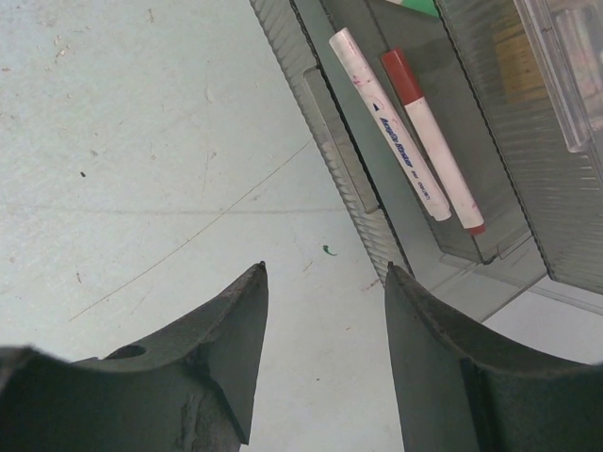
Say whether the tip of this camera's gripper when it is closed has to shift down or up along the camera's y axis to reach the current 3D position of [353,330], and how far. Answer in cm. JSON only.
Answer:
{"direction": "down", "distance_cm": 6.2}

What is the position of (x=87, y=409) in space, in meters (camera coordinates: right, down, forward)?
(-0.023, 0.019, 0.044)

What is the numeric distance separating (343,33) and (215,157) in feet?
0.367

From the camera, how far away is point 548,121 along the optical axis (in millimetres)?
159

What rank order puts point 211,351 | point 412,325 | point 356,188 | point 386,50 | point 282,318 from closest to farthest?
point 211,351
point 412,325
point 356,188
point 386,50
point 282,318

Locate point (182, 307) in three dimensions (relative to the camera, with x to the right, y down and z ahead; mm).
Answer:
(-78, 54, 273)

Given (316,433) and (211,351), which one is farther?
(316,433)

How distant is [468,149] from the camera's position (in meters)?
0.234

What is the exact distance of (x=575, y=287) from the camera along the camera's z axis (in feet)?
0.661

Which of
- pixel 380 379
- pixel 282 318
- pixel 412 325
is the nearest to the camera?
pixel 412 325

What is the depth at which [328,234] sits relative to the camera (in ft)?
0.965

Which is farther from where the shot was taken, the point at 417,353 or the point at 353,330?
the point at 353,330

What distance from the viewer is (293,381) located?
299mm

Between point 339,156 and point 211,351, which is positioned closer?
point 211,351

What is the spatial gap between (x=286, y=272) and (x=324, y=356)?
0.235 feet

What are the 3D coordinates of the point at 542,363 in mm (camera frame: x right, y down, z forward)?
(38, 21, 61)

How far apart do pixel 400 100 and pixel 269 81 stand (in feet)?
0.299

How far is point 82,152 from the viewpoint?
248 mm

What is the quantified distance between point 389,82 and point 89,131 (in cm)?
17.8

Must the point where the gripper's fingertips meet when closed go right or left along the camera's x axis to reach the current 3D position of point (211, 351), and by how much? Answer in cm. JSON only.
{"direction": "left", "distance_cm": 2.6}

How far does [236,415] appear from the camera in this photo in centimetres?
9.8

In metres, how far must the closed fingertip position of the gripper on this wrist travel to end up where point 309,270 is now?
0.145

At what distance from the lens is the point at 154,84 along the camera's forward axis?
25.4cm

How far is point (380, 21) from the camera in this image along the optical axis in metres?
0.226

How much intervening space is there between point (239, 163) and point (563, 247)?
0.196m

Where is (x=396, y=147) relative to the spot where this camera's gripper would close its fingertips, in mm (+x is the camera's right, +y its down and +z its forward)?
(45, -62, 78)

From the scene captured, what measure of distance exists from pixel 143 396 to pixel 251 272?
0.084 meters
